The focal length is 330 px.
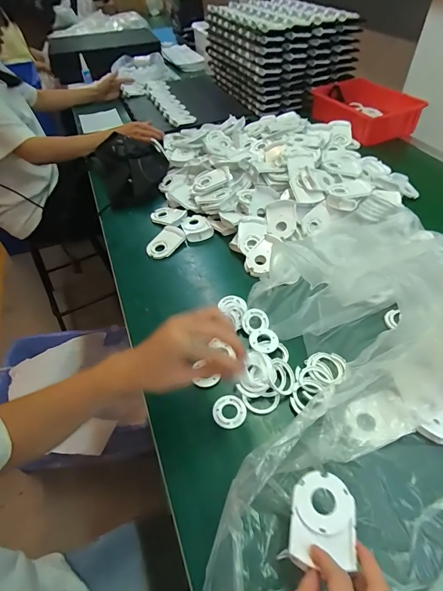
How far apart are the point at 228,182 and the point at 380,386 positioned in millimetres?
527

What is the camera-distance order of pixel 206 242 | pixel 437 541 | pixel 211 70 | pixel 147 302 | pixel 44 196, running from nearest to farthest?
pixel 437 541, pixel 147 302, pixel 206 242, pixel 44 196, pixel 211 70

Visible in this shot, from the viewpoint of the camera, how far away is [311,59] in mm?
1074

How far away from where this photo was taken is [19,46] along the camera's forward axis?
1.931 meters

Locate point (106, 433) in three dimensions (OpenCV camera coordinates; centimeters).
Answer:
(-34.0, 40.6, 97.2)

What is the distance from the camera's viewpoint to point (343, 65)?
1.132 meters

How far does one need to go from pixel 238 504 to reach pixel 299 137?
776mm

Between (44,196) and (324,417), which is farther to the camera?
(44,196)

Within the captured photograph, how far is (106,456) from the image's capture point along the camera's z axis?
1114 mm

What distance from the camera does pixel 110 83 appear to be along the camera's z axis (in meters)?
1.249

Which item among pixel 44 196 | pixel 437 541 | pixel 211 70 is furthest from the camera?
pixel 211 70

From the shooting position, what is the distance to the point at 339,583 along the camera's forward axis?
0.260 metres

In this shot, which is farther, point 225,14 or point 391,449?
point 225,14

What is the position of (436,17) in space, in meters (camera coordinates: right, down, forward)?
(0.800, -1.032, 1.227)

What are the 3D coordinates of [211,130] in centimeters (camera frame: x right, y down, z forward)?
(-3.0, -46.9, 93.6)

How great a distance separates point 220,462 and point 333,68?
1.274 meters

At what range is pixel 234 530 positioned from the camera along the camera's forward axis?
0.345m

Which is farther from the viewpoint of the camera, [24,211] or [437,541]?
[24,211]

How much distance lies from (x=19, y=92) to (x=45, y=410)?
115.0 centimetres

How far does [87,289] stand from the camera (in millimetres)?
1820

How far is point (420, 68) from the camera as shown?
1388mm

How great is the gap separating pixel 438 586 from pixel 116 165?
36.45 inches

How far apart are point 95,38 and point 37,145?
1139mm
